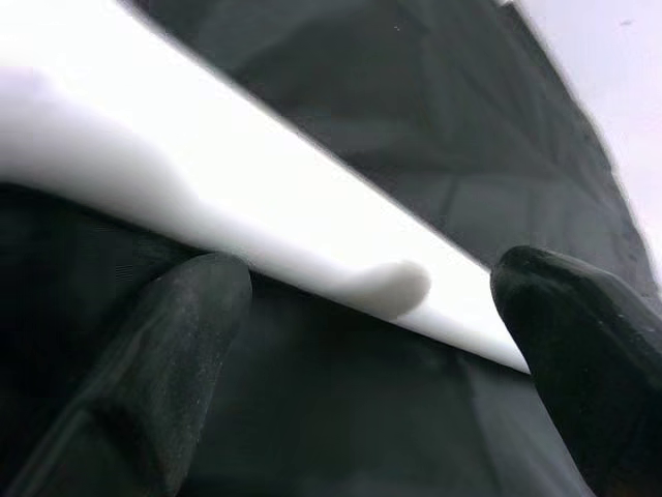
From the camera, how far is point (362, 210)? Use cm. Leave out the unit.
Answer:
10.6
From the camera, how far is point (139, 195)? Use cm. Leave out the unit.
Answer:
7.9
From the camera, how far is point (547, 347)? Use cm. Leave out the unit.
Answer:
7.7
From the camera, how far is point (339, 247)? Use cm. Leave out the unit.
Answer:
10.6
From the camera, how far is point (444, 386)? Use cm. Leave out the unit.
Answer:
14.8
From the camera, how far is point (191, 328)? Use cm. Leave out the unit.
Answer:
7.1
